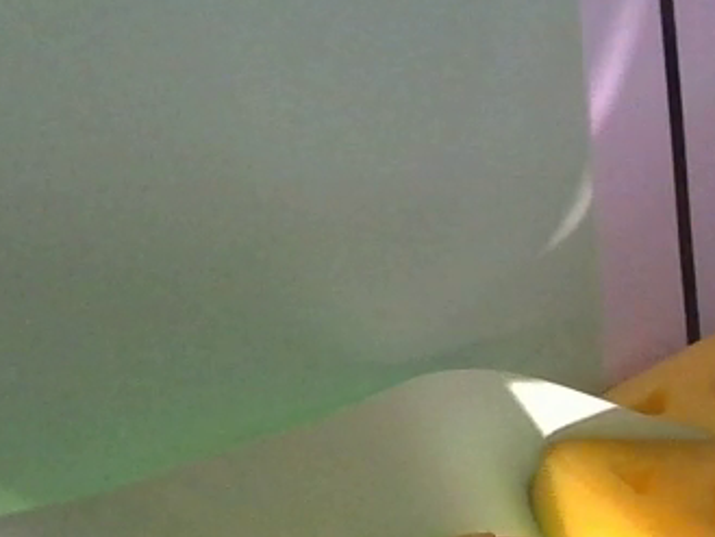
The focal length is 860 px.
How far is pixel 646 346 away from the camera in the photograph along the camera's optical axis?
0.436ft

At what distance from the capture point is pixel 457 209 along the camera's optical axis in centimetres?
10.8

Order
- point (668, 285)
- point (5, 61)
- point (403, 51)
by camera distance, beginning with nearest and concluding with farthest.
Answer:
point (5, 61), point (403, 51), point (668, 285)

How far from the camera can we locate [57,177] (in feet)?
0.265

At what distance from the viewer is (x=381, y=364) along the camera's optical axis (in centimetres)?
10.3

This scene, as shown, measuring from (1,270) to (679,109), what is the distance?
10.2 cm

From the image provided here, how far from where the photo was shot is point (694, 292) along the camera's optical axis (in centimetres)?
13.9

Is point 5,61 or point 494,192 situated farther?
point 494,192

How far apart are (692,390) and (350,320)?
0.161 feet

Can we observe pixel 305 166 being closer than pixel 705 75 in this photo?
Yes

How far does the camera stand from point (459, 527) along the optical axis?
100mm

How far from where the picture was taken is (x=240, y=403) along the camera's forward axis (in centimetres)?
9.3

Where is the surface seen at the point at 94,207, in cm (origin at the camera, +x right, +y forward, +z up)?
(-2.4, 8.3, 0.6)

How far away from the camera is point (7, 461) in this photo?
8.0 centimetres

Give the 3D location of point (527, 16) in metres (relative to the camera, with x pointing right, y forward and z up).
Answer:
(0.023, 0.112, 0.034)

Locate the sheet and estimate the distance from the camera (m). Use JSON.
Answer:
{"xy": [174, 70], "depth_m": 0.086}

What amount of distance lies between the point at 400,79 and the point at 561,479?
5.4cm

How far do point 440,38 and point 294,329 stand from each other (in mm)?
40
